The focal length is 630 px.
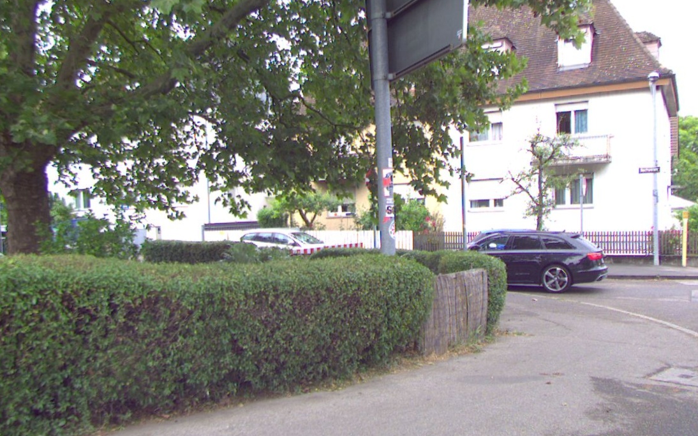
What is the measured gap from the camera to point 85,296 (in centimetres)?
380

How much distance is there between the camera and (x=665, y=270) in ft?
63.7

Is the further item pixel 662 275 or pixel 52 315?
pixel 662 275

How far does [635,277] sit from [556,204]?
604cm

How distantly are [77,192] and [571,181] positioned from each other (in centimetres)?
1770

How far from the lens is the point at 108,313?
3.95m

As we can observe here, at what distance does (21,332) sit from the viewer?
3.71 meters

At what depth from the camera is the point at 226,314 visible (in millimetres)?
4482

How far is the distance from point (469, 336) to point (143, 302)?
14.2ft

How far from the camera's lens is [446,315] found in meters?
7.00

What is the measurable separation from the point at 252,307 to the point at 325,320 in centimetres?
87

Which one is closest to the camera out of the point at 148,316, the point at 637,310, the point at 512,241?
the point at 148,316

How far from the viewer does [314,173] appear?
11.4 meters

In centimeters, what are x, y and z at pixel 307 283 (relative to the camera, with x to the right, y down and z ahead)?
(-33, 50, 497)

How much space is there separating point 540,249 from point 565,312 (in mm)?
5262

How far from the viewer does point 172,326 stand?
4471mm

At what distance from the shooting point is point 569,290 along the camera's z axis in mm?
15255

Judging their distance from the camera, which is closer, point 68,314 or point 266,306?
point 68,314

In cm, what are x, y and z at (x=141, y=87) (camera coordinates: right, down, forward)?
(-288, -174, 876)

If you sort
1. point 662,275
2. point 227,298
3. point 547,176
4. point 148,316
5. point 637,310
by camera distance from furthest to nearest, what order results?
1. point 547,176
2. point 662,275
3. point 637,310
4. point 227,298
5. point 148,316

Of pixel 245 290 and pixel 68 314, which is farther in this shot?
pixel 245 290

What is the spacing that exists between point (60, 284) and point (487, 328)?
5.48 meters

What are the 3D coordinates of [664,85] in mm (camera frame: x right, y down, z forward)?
(12145, -4901, 24858)
